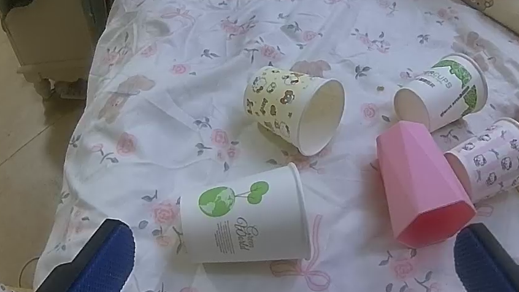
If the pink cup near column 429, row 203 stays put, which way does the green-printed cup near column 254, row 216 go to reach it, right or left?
right

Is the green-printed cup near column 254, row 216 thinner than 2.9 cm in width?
No

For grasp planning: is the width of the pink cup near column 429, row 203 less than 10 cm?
Yes

